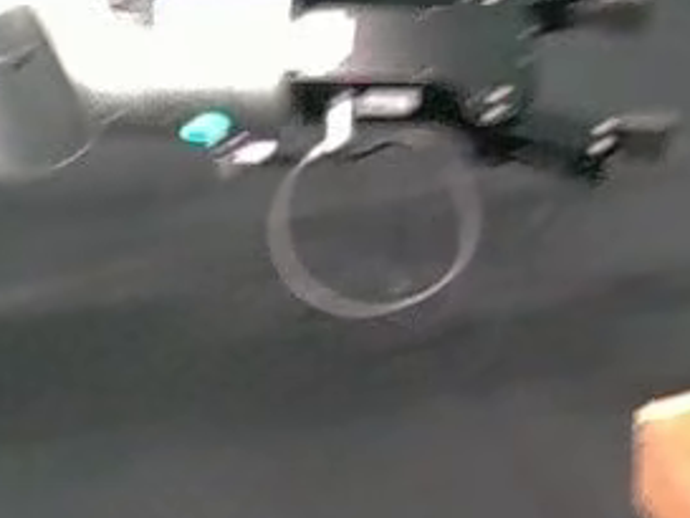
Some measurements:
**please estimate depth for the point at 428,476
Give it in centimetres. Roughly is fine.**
36cm.

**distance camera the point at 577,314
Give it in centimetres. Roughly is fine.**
Estimated at 43cm.

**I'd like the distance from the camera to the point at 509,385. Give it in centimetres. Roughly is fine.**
40cm, roughly.

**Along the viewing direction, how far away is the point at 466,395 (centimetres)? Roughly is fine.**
39cm, roughly.

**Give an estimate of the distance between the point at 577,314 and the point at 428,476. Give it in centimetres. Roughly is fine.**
About 12cm.

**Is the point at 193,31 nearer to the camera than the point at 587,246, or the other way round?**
The point at 193,31 is nearer the lens.

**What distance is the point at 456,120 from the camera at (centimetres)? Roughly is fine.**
Close to 39cm.

